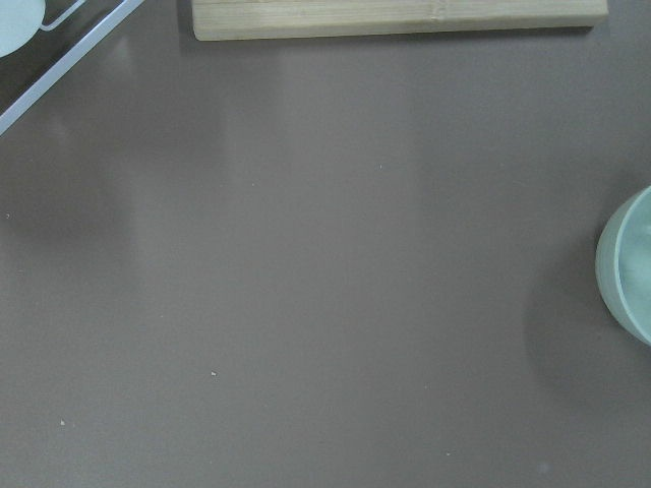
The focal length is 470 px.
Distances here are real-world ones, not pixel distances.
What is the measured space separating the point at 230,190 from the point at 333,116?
97 mm

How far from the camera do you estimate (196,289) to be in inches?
13.59

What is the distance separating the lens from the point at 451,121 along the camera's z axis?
37.4 centimetres

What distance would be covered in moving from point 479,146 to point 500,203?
0.158 feet

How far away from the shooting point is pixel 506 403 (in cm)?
36.4

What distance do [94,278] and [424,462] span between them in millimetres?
278

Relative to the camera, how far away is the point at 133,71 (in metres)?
0.35

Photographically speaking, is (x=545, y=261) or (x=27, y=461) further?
(x=545, y=261)

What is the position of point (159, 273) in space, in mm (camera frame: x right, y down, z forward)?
(-121, 20, 343)

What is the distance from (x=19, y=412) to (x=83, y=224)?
0.451 feet

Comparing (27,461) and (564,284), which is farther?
(564,284)

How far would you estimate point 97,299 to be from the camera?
0.34 m

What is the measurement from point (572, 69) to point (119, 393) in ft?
1.42

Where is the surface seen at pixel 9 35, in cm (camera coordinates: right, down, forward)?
(-18.1, -12.2, 26.9)

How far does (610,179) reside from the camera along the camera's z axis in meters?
0.39

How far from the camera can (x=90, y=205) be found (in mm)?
341

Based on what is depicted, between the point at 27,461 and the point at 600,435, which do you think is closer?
the point at 27,461

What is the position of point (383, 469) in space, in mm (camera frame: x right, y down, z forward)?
(43, 165, 351)

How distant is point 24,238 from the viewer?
33.5 cm

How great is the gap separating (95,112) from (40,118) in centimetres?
3.9

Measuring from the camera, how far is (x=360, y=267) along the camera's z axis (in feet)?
1.18
